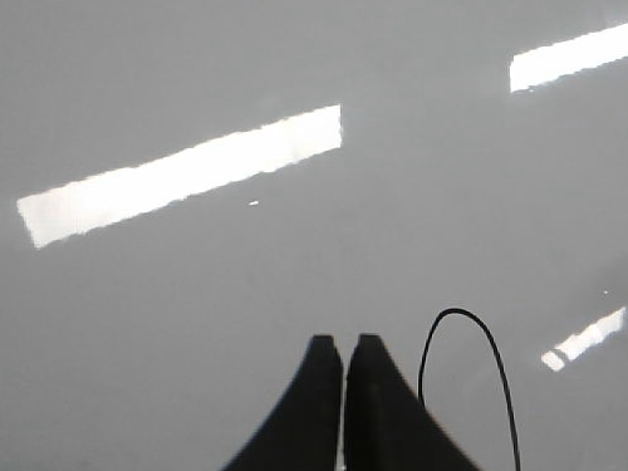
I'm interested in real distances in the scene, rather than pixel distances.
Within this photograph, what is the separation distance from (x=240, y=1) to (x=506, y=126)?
18.2 centimetres

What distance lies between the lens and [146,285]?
28.3cm

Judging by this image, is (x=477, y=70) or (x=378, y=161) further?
(x=477, y=70)

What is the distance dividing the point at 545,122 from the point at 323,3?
0.17 metres

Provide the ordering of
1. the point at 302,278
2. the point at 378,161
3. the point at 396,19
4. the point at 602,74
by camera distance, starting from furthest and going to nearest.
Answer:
the point at 602,74, the point at 396,19, the point at 378,161, the point at 302,278

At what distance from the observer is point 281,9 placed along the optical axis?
0.37 metres

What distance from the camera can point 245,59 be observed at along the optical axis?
0.35 meters

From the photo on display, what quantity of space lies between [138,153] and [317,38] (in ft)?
0.44

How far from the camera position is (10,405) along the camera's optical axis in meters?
0.25

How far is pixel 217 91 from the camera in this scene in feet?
1.09

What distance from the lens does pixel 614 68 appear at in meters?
0.45

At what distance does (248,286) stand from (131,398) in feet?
0.23

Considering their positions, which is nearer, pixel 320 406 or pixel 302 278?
pixel 320 406

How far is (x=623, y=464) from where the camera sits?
1.036 feet

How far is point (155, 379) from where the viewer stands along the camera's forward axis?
269 millimetres

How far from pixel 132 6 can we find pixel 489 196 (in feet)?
0.74

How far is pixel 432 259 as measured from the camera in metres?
0.33

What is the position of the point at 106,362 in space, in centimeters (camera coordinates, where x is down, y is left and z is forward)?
(5.2, 8.6, 26.7)

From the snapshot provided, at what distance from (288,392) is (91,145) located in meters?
0.24

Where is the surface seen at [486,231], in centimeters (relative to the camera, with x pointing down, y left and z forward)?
(-0.2, -9.9, 34.9)

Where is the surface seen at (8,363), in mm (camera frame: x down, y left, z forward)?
(50, 121, 257)

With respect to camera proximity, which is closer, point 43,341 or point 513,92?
point 43,341

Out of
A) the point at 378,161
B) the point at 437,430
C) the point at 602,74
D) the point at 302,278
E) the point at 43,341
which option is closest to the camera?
the point at 437,430
